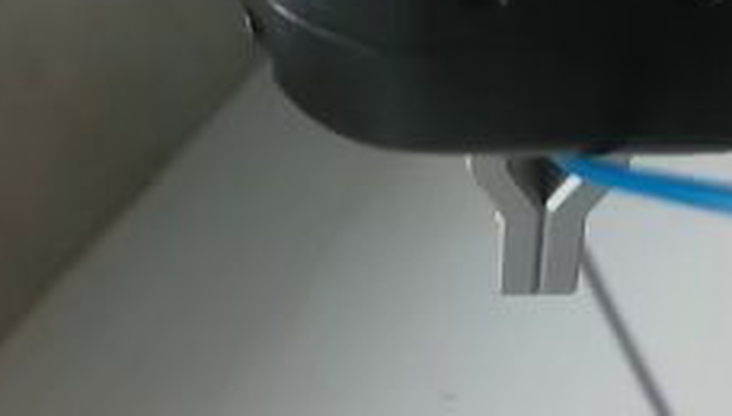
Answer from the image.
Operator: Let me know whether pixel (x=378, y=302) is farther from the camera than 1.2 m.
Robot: Yes.
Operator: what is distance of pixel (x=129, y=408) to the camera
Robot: 1.83 m.
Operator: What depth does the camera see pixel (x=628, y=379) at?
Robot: 1.32 m.
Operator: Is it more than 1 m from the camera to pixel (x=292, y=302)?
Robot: Yes.
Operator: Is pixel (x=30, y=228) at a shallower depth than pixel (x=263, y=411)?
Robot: No.
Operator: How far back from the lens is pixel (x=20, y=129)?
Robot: 2.18 m.
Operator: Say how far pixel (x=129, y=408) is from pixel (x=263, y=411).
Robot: 0.32 m.
